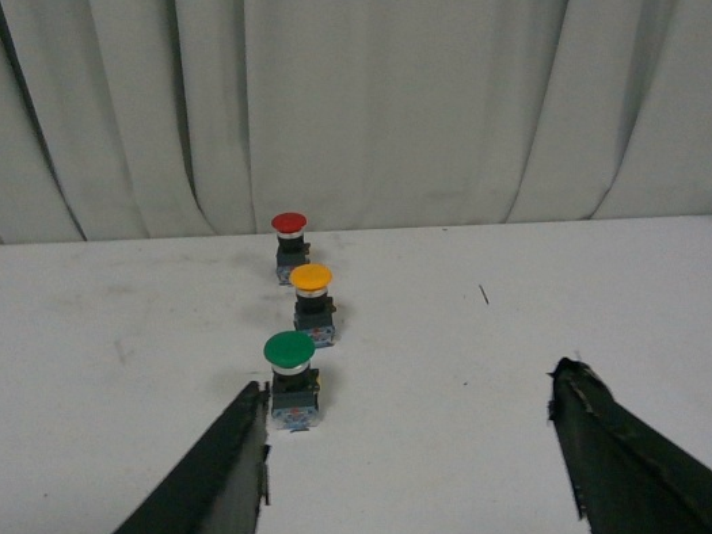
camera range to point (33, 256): 26.3 inches
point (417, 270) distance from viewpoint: 24.7 inches
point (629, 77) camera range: 24.0 inches
